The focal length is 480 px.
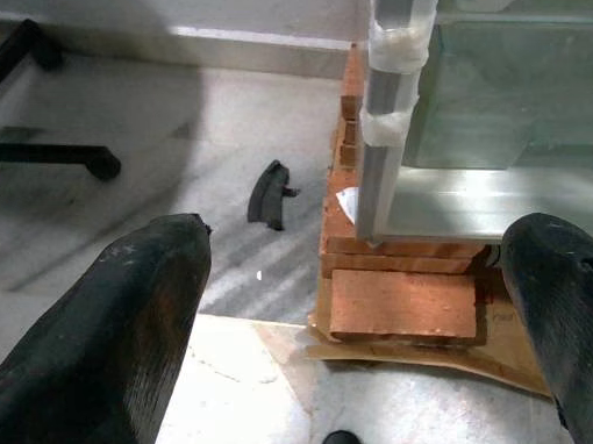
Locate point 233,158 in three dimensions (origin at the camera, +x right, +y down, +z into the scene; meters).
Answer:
(-0.113, -0.114, 0.858)

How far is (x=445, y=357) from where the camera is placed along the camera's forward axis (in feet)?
2.052

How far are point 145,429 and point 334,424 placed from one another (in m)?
0.645

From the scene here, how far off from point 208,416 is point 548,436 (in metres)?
0.479

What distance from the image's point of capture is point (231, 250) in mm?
792

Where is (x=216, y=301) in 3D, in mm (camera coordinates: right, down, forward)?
(-125, 127, 757)

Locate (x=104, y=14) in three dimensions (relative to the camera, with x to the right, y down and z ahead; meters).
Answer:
(-0.354, -0.383, 0.880)

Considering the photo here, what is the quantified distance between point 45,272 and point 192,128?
1.166ft

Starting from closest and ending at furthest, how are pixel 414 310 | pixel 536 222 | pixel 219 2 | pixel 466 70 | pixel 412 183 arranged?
1. pixel 536 222
2. pixel 466 70
3. pixel 412 183
4. pixel 414 310
5. pixel 219 2

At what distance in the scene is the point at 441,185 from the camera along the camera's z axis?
0.520 meters

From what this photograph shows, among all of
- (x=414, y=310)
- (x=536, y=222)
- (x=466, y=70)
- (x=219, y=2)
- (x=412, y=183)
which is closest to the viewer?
(x=536, y=222)

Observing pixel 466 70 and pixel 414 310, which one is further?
pixel 414 310

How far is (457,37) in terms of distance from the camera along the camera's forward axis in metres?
0.350

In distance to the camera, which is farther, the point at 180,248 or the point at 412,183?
the point at 412,183

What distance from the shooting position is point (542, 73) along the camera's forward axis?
15.22 inches

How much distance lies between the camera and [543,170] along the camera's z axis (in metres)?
0.514

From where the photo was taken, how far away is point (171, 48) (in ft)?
2.994

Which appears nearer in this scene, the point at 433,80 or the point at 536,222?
the point at 536,222

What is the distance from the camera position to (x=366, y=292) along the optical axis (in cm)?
66.6

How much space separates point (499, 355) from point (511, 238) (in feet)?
2.165

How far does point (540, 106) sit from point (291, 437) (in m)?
0.530

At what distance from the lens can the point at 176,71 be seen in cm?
93.9

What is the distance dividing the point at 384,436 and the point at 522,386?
0.206 metres
